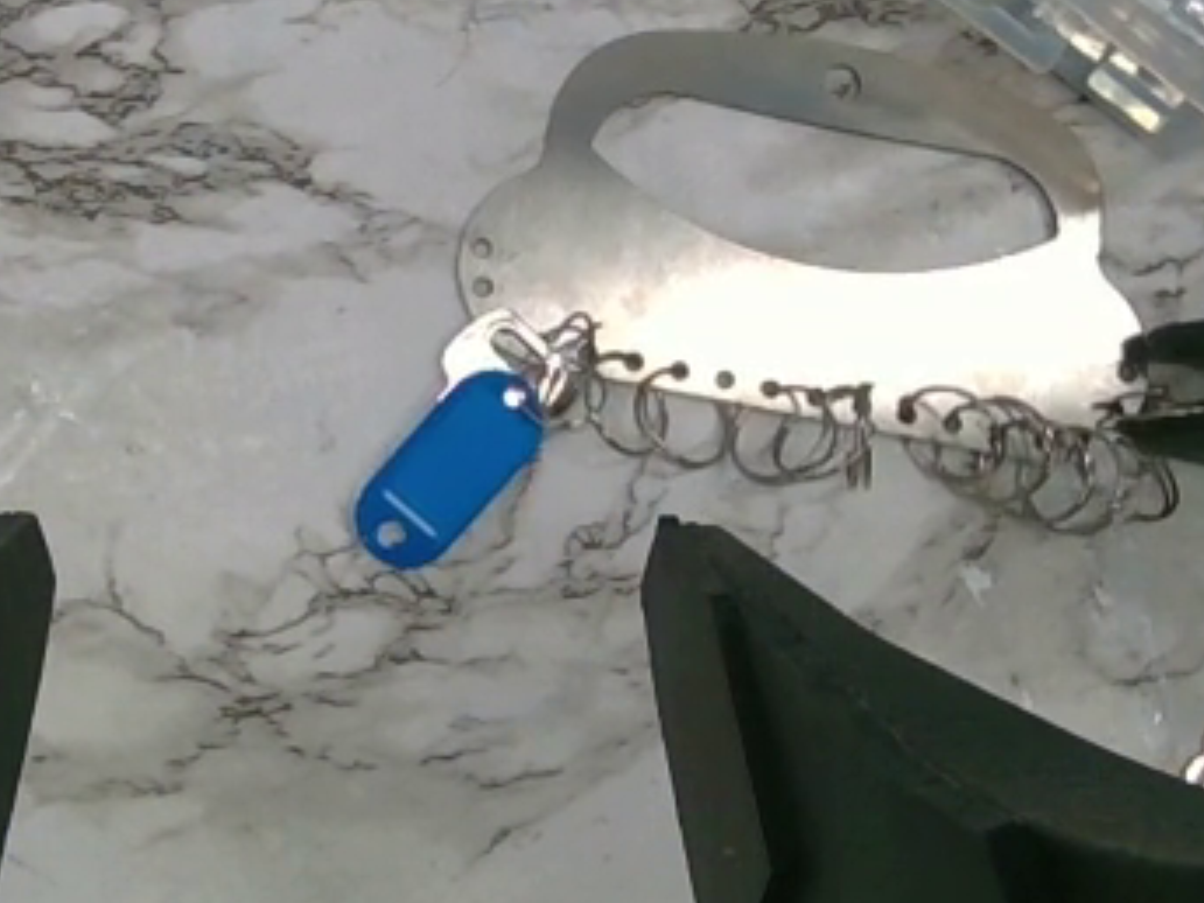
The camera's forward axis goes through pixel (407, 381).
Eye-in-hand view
Assuming the axes x right, y down, z forward, what is the location of the blue key in centimetres relative to the camera?

(1.5, 1.1, 28.7)

